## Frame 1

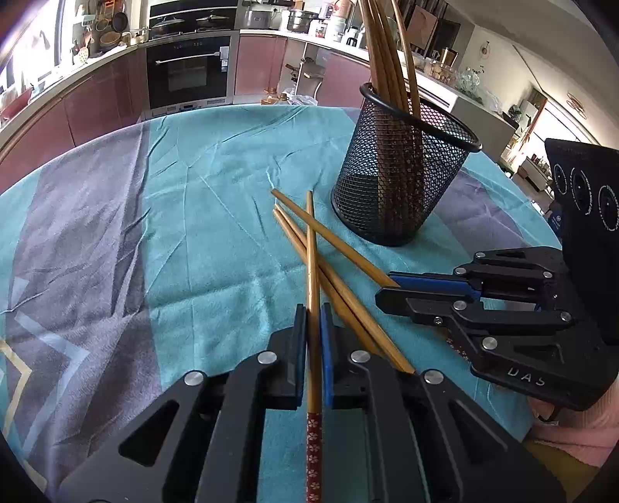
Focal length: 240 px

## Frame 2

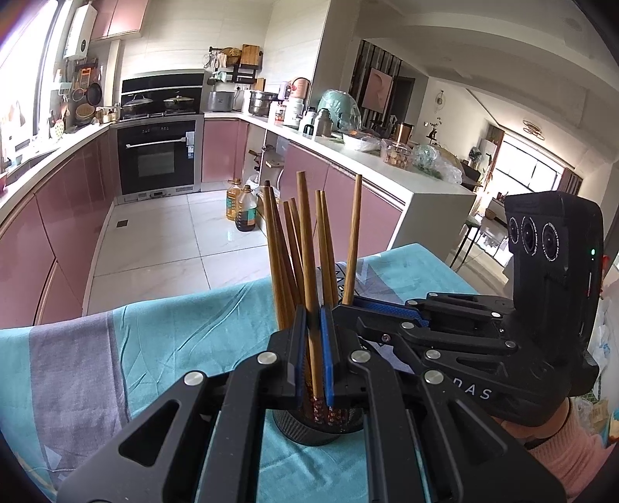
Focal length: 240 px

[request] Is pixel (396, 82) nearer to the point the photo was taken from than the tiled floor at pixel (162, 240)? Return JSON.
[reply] {"value": false}
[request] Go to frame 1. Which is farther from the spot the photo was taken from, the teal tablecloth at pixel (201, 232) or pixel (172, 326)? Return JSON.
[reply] {"value": "teal tablecloth at pixel (201, 232)"}
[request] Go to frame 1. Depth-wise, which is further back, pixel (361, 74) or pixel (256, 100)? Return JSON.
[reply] {"value": "pixel (256, 100)"}
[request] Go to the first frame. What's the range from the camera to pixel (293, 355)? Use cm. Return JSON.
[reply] {"value_cm": 8}
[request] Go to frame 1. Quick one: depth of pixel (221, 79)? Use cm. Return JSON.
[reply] {"value_cm": 164}
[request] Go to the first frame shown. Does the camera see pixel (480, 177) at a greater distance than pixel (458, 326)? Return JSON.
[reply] {"value": true}
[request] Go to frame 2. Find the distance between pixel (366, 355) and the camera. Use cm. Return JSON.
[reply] {"value_cm": 8}
